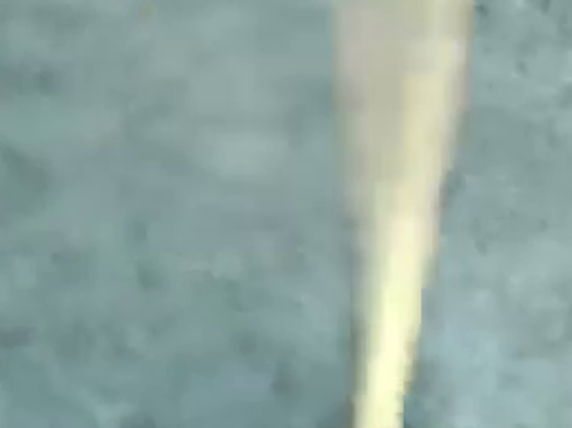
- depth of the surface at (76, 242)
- around 15.2 centimeters
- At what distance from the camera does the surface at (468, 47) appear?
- around 13.7 centimeters
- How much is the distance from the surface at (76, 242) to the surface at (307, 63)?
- around 4.3 centimeters
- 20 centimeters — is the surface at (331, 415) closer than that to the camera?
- yes
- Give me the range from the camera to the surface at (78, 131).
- around 15.2 centimeters
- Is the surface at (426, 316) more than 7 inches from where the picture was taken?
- no
